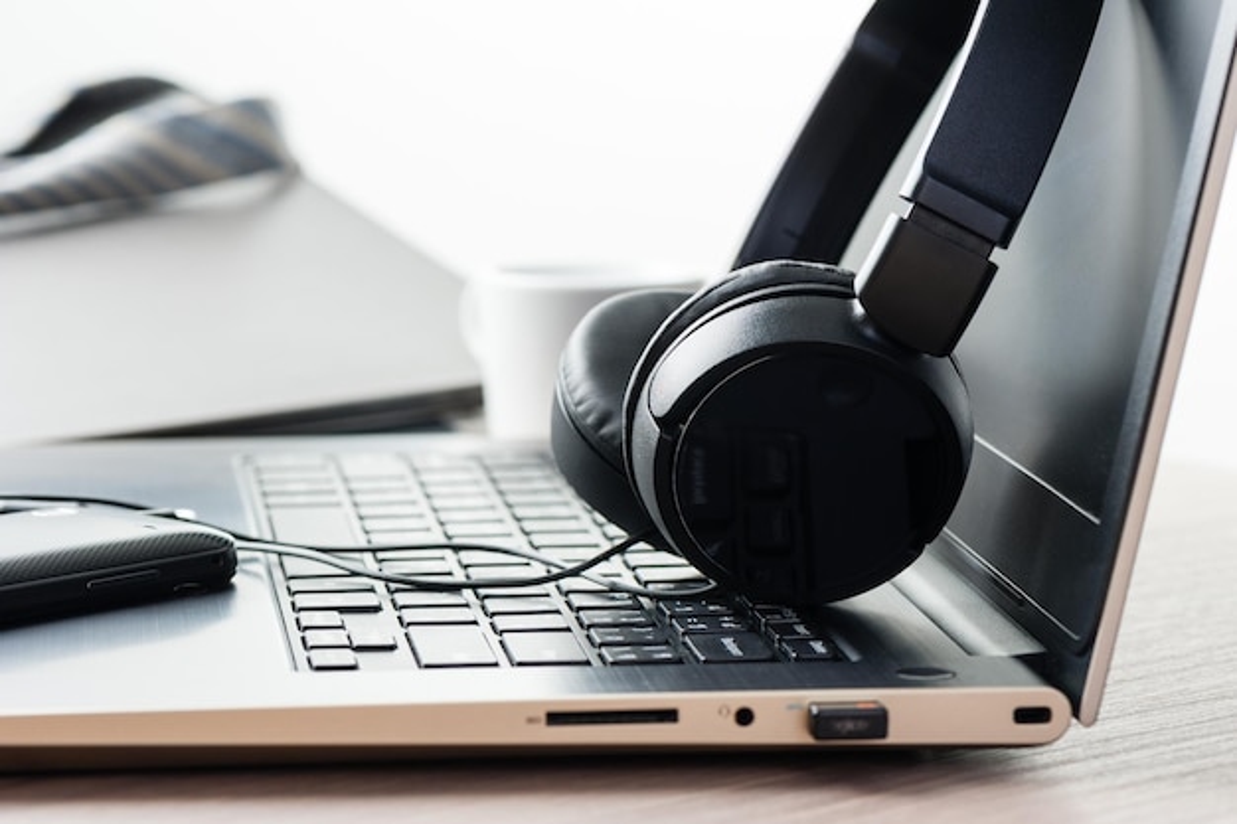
Q: How far back from the lens is the headphone ear cup located at (603, 400)?
A: 56.9 centimeters
Q: Using depth, how far is the keyboard key located at (451, 647) from the white coffee cup located at (540, 330)?
A: 28.8 centimeters
